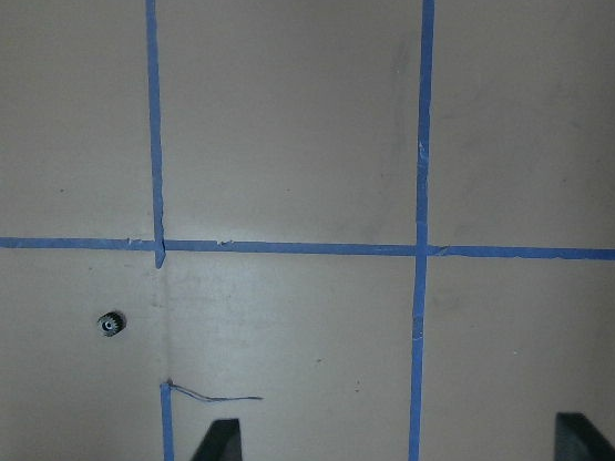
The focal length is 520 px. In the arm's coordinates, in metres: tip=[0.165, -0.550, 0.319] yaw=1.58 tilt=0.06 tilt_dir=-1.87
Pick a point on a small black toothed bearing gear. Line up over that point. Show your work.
Small black toothed bearing gear: at (112, 321)
Going straight down, the gripper lands at: (389, 270)
Error right in the image ≈ -0.267 m
Error up in the image ≈ -0.045 m
Image right, in the arm's axes = (cos(yaw), sin(yaw)) = (cos(1.58), sin(1.58)) = (-0.009, 1.000)
Image up, in the arm's axes = (-sin(yaw), cos(yaw)) = (-1.000, -0.009)
Move = error right × image right + error up × image up = -0.267 × (-0.009, 1.000) + (-0.045) × (-1.000, -0.009) = (0.047, -0.267) m
Target = tip + move = (0.165, -0.550) + (0.047, -0.267) = (0.212, -0.817) m
Length of the move = √(0.047² + (-0.267)²) = 0.271 m
Already lined up (within 0.02 m)? 0.271 ≥ 0.02, so no
